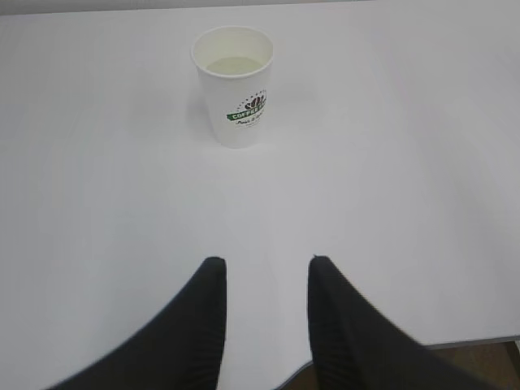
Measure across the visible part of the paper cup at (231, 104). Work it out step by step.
Real span ≈ 13.3 cm
Opposite edges: (231, 27), (231, 147)
Span in the image = 147 - 27 = 120 px
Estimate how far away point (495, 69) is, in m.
0.569
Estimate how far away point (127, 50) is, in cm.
59.9
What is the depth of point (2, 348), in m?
0.335
